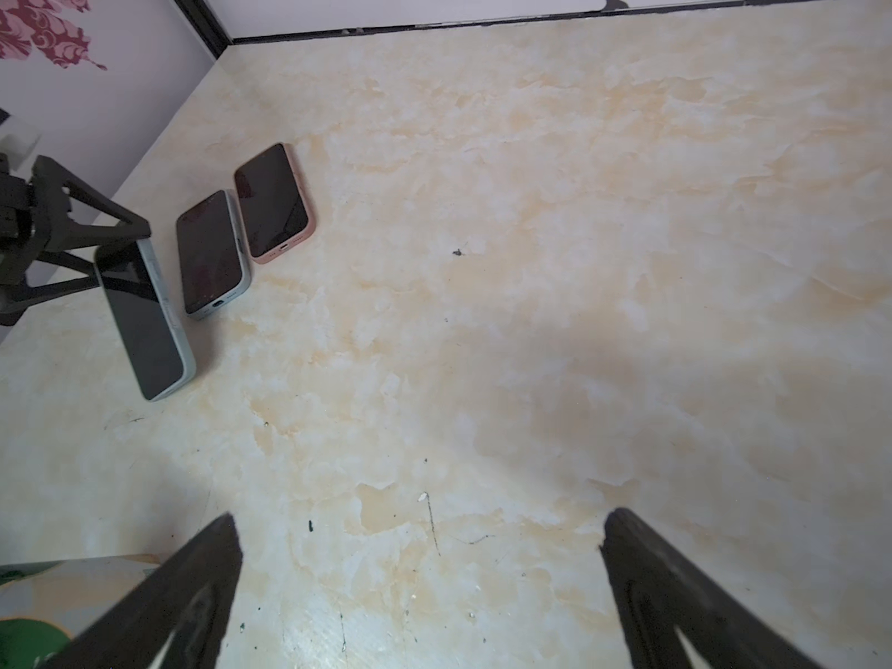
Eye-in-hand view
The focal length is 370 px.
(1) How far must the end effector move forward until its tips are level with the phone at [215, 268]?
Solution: 0.311 meters
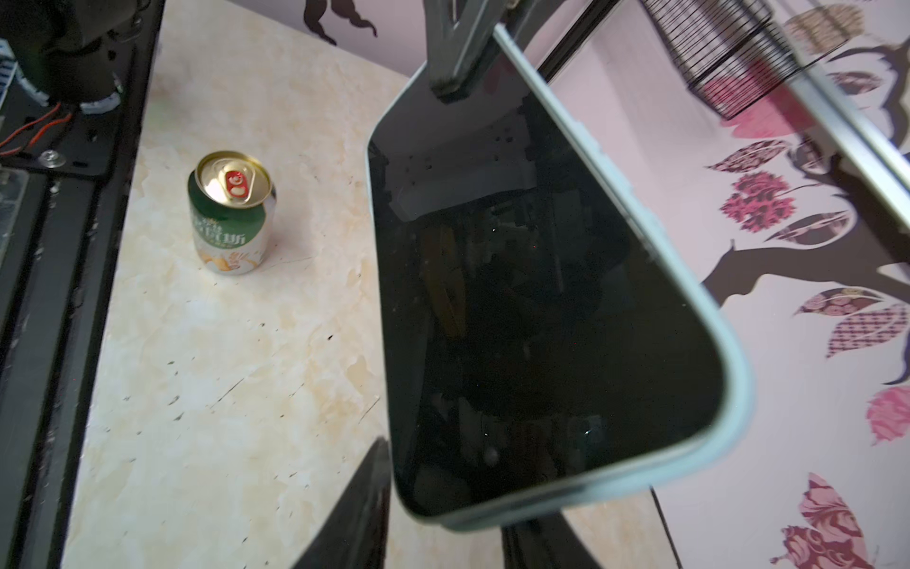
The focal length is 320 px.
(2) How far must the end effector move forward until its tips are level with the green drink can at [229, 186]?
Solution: 0.199 meters
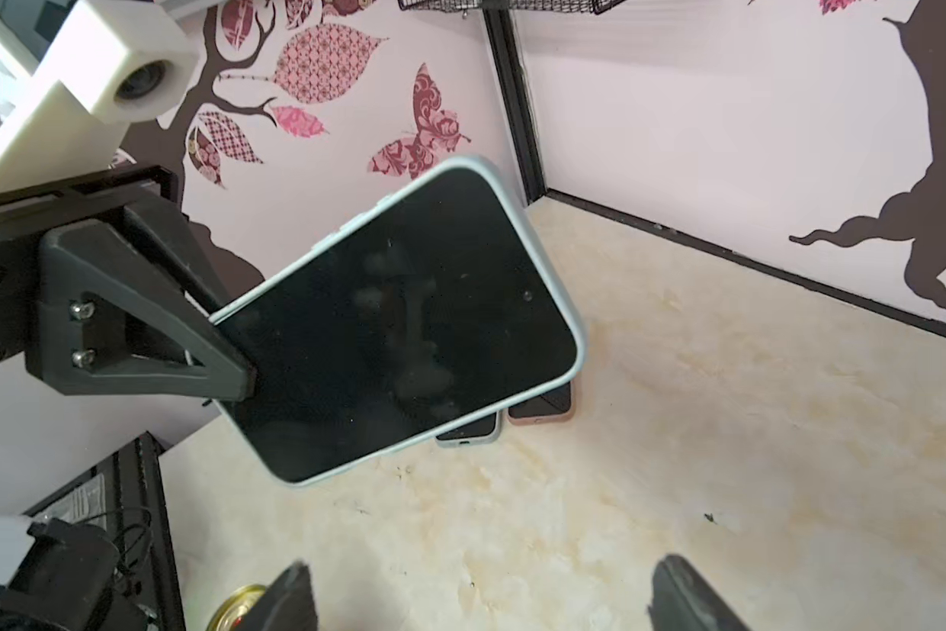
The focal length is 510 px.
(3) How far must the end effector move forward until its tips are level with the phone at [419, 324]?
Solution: 0.087 meters
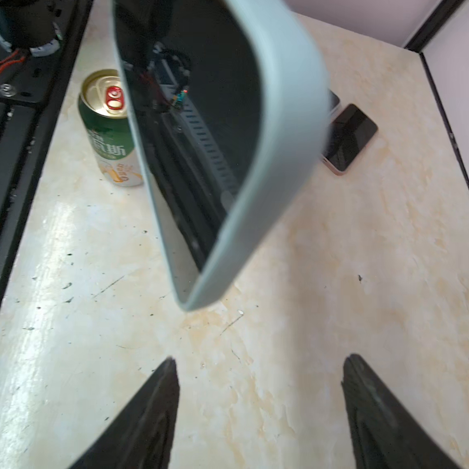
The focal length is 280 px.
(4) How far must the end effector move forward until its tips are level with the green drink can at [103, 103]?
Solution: 0.200 meters
